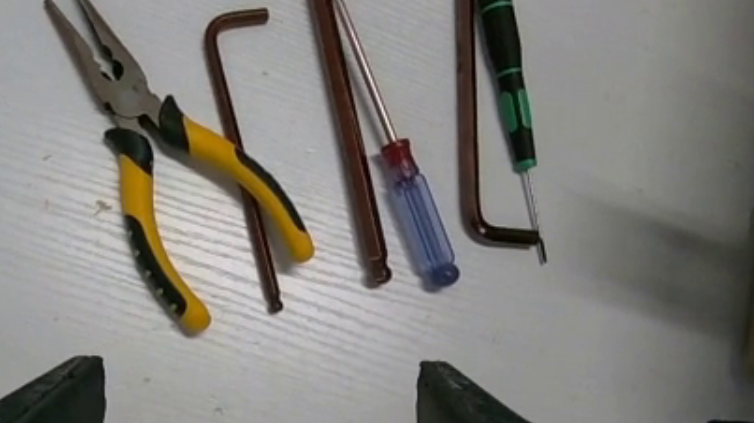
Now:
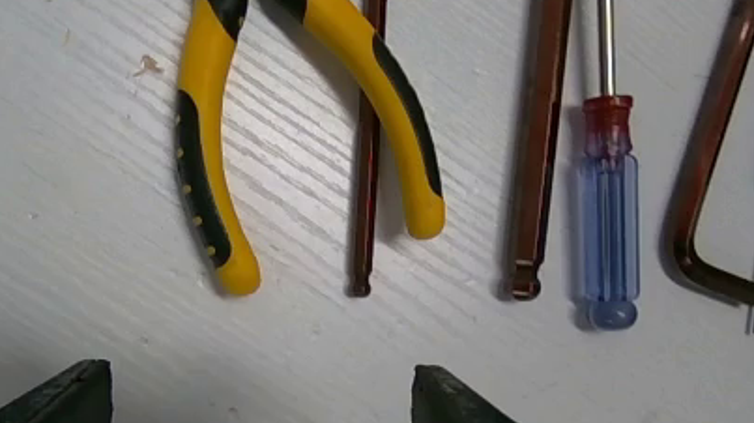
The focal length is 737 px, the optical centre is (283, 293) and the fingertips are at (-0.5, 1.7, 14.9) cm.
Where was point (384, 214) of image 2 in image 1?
[276, 255]
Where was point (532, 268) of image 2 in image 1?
[381, 260]
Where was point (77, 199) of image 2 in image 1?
[79, 301]
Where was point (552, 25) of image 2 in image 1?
[345, 109]
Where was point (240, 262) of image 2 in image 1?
[194, 310]
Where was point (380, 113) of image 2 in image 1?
[254, 194]
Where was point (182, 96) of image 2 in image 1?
[128, 218]
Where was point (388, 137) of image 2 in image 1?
[264, 207]
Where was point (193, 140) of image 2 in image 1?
[143, 242]
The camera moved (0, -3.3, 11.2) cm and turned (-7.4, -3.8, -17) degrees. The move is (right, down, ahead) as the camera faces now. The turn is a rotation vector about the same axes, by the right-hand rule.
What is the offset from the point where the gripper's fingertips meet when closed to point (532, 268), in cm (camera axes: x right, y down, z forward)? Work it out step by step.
Same point in image 1: (381, 260)
Lens distortion: small
Without the rotation = (381, 260) rotated by (7.4, 3.8, 17) degrees = (452, 202)
Disparity in x = 452 − 532 = -80 px
Pixels from centre = 452 − 283 = 169 px
Depth = (focal length × move right − pixels from centre × move ahead) / disparity = (737 × 0 − 169 × 11.2) / (-80) = (0 − 1892.8) / (-80) = -1892.8 / (-80) = 23.7 cm
Right of the camera = (x − centre x) × depth / focal length = (532 − 283) × 23.7 / 737 = 8.0 cm
Down from the camera = (y − centre y) × depth / focal length = (268 − 293) × 23.7 / 737 = -0.8 cm
From the fingertips = (right, down, depth) − fingertips = (8.0, -0.8, 23.7) − (-0.5, 1.7, 14.9) = (8.5, -2.5, 8.8) cm
Is that point where the fingertips would close? no
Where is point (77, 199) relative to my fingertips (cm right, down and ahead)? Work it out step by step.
Same point in image 1: (79, 301)
Lens distortion: small
Without the rotation = (79, 301) rotated by (7.4, 3.8, 17) degrees = (149, 155)
Disparity in x = 149 − 77 = 72 px
Pixels from centre = 149 − 283 = -134 px
Depth = (focal length × move right − pixels from centre × move ahead) / disparity = (737 × 0 − (-134) × 11.2) / 72 = (0 − (-1500.8)) / 72 = 1500.8 / 72 = 20.8 cm
Right of the camera = (x − centre x) × depth / focal length = (77 − 283) × 20.8 / 737 = -5.8 cm
Down from the camera = (y − centre y) × depth / focal length = (199 − 293) × 20.8 / 737 = -2.7 cm
From the fingertips = (right, down, depth) − fingertips = (-5.8, -2.7, 20.8) − (-0.5, 1.7, 14.9) = (-5.3, -4.4, 5.9) cm
Is that point where the fingertips would close? no
